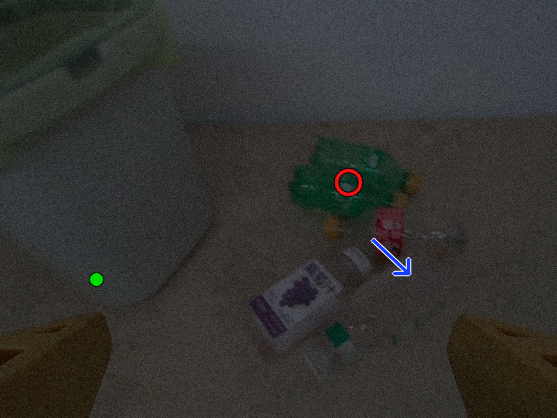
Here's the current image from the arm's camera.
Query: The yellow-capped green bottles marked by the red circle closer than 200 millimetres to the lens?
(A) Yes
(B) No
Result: B
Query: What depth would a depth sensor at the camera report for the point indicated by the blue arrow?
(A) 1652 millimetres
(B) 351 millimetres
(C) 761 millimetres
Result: B
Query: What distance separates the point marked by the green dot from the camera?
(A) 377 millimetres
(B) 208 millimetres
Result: A
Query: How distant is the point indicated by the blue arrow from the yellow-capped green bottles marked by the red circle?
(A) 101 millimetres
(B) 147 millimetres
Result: B
